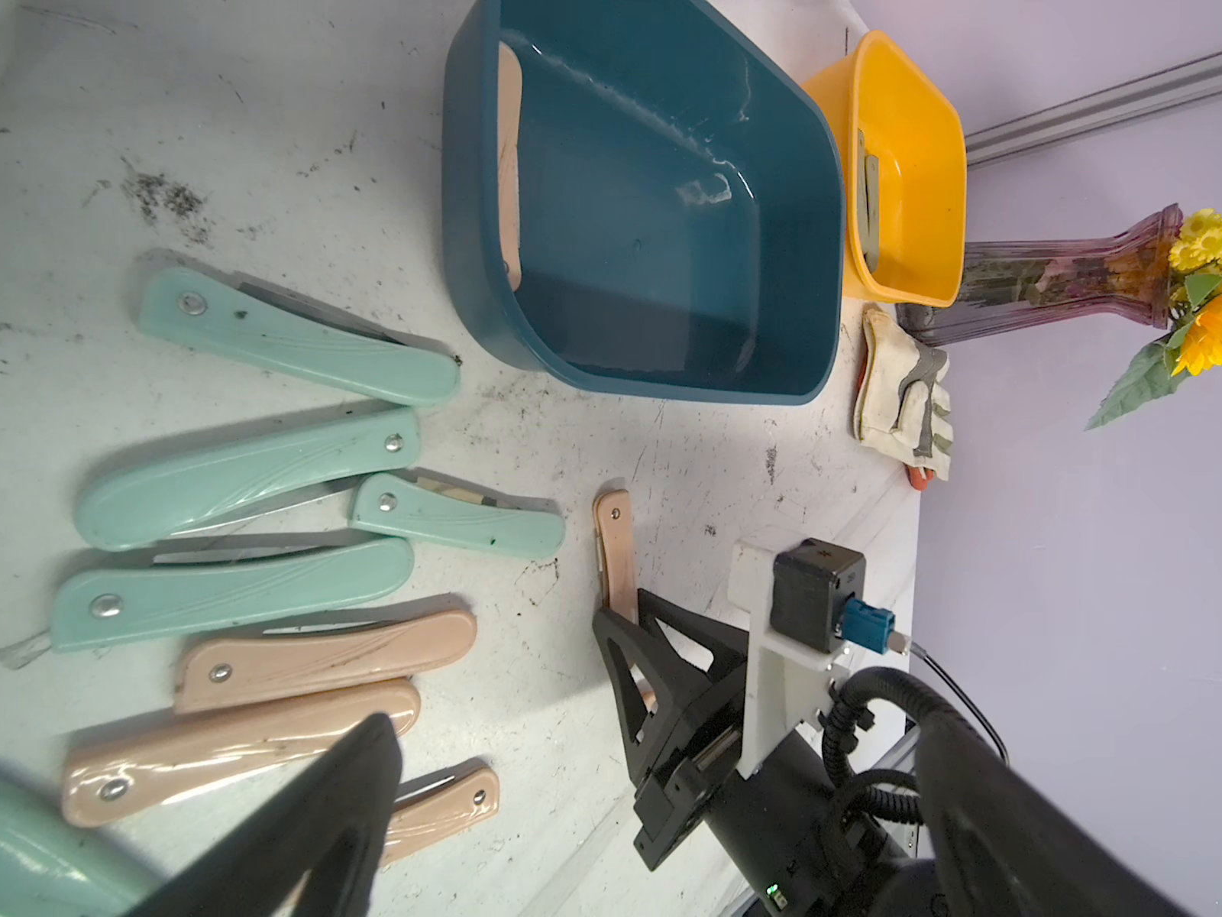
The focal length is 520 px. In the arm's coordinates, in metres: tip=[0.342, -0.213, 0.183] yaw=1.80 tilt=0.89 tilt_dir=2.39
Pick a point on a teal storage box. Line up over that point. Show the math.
Teal storage box: at (678, 157)
Spot straight below the gripper: (386, 582)
Error right in the image ≈ 0.167 m
Error up in the image ≈ 0.213 m
Image right, in the arm's axes = (cos(yaw), sin(yaw)) = (cos(1.80), sin(1.80)) = (-0.227, 0.974)
Image up, in the arm's axes = (-sin(yaw), cos(yaw)) = (-0.974, -0.227)
Move = error right × image right + error up × image up = 0.167 × (-0.227, 0.974) + 0.213 × (-0.974, -0.227) = (-0.245, 0.114) m
Goal = tip + move = (0.342, -0.213) + (-0.245, 0.114) = (0.097, -0.099) m
Length of the move = √((-0.245)² + 0.114²) = 0.270 m
Lined up to begin with (within 0.02 m)? 0.270 ≥ 0.02, so no
